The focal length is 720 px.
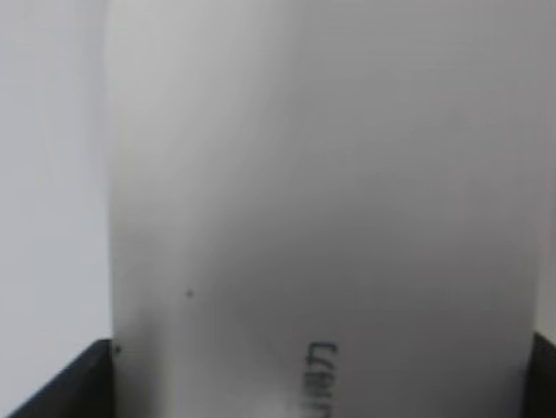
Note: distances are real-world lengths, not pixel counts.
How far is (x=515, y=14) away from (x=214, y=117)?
1.67 inches

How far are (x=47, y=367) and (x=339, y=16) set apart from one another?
15.2 cm

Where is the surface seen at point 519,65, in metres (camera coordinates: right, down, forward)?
(0.033, -0.019, 0.097)

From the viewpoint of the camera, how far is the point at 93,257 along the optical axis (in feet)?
0.663

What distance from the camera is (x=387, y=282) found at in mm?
103

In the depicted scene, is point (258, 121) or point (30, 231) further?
point (30, 231)

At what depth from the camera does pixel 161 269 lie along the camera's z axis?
0.340 ft

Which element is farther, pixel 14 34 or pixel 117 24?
pixel 14 34

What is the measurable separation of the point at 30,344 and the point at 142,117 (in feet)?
0.426

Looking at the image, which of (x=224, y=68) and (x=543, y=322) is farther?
(x=543, y=322)

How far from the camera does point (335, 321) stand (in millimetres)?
104

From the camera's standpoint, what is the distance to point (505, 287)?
0.339 feet

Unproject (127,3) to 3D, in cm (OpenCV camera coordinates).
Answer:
(-2.0, -2.7, 9.8)

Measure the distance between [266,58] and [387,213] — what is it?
2.7 cm

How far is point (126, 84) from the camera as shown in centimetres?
10.0

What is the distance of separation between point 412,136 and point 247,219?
2.6 cm

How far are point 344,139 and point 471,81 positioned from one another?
0.019 meters

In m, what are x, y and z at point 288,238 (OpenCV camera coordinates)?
(0.001, 0.004, 0.102)

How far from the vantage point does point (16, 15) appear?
19.3 cm

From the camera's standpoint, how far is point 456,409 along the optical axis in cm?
10.7

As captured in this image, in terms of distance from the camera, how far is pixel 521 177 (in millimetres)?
100
